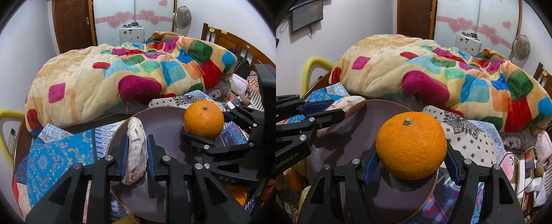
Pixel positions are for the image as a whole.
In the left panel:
estimated depth of the spot at (160, 127) ... 18.0 cm.
the patterned bedsheet at (57, 155) → the dark round plate at (165, 118) length ... 22.2 cm.
camera depth of the dark round plate at (165, 118) ... 18.7 cm.
3D dist the spot at (121, 160) to the spot at (85, 88) ... 33.4 cm.
farther one between the spot at (85, 88) and the spot at (82, 68) ... The spot at (82, 68).
the patterned bedsheet at (57, 155) depth ... 14.5 cm.
depth of the spot at (192, 184) ... 5.5 cm.
